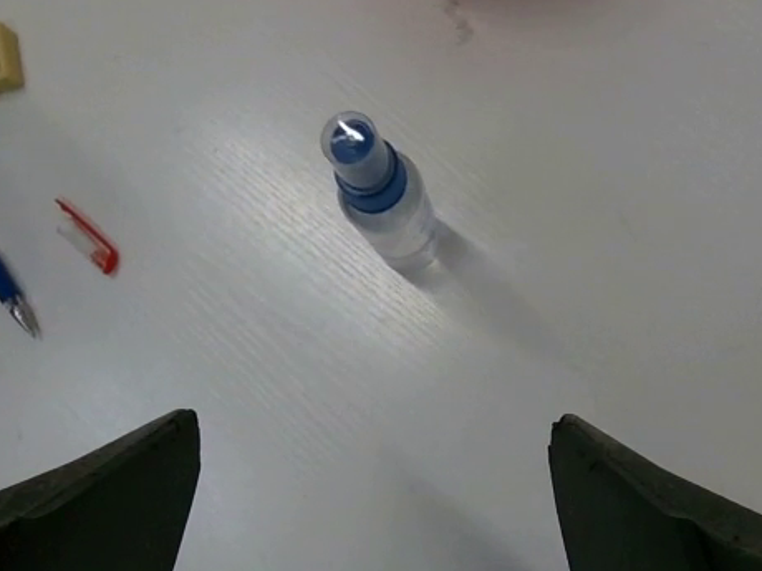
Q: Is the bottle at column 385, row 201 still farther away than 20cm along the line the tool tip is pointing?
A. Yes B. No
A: B
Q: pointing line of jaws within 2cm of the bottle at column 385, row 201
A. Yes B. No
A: A
